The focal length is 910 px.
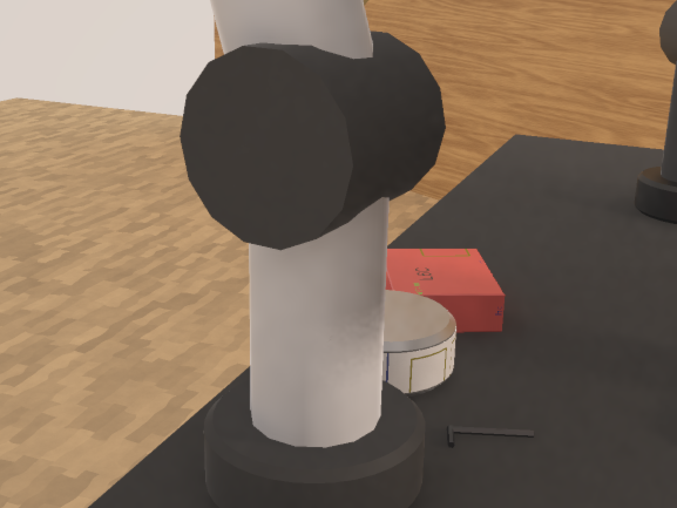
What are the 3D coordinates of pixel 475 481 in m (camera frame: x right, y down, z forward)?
(0.066, 0.109, 0.434)

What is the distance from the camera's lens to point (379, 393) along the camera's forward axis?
0.414 meters

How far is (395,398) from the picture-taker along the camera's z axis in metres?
0.438

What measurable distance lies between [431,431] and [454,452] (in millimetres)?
23

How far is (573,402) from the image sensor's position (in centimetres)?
50.9

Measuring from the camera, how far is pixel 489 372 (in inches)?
21.38

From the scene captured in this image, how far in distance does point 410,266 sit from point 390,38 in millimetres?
264

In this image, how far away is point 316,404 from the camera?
38.9 cm

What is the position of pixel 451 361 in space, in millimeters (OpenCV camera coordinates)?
(65, 62, 526)

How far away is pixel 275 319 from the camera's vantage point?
0.382 meters

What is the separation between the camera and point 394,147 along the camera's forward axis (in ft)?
1.165

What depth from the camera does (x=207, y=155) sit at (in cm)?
35.9
